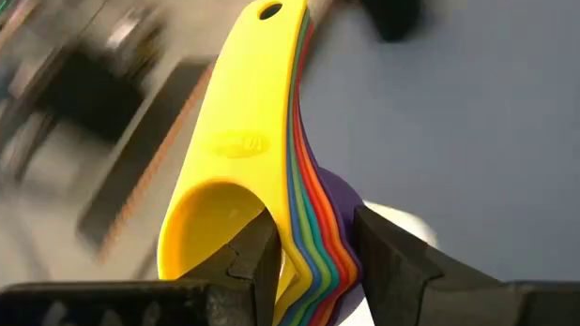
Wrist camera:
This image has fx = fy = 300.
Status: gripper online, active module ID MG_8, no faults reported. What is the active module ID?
MG_8
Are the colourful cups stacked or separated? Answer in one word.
Stacked
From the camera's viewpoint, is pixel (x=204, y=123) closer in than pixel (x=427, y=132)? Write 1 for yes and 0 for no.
1
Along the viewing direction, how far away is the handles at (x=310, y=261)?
9.0cm
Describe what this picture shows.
A black gripper holds a nested set of colourful measuring cups, with a yellow one facing the camera, above a blurry grey background.
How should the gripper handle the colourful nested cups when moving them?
Keep a firm, even grip across the whole set so that none of them slip out.
